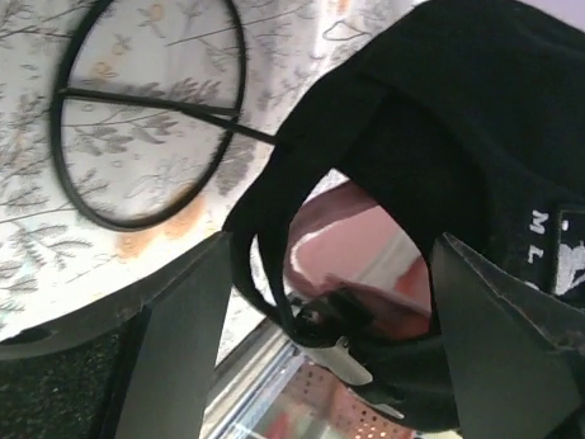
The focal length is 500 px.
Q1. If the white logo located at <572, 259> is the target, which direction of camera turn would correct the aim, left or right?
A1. right

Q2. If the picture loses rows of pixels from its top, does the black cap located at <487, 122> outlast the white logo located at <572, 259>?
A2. no

